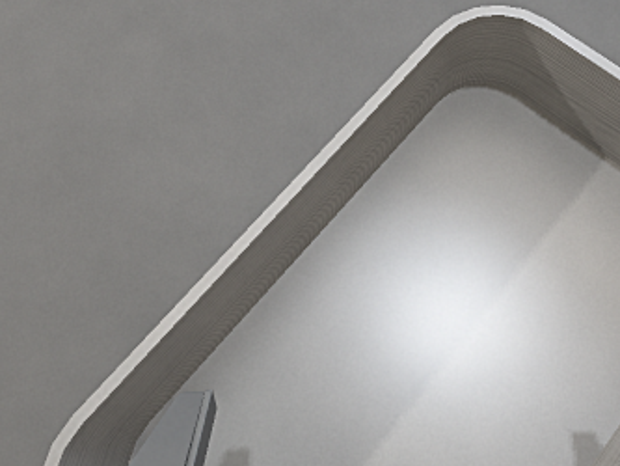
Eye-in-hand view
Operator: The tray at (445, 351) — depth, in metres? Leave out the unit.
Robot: 0.180
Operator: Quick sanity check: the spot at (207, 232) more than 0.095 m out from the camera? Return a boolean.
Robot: true
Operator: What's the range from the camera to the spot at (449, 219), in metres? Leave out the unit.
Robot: 0.190
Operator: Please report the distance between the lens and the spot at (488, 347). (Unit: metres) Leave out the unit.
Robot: 0.178
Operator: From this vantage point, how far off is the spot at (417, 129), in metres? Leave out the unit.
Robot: 0.200
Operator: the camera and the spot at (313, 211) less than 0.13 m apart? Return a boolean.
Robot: false
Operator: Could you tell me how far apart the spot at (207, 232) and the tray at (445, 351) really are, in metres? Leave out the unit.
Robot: 0.083
